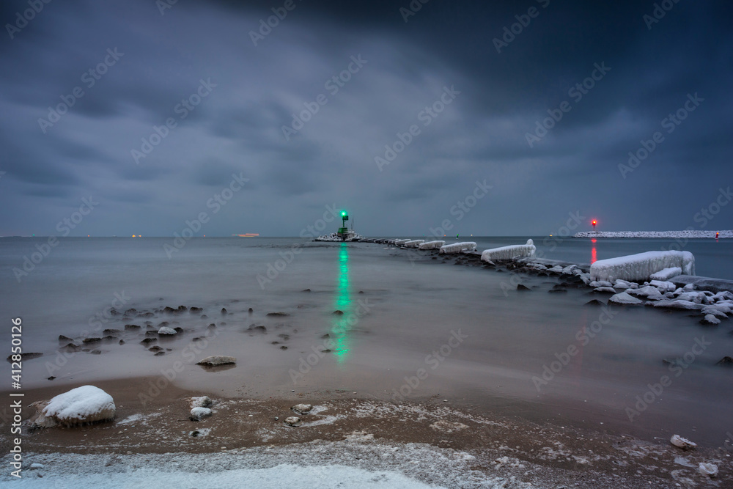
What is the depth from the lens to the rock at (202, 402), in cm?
304.9
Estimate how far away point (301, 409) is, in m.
2.947
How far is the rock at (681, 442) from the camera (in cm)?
248.6
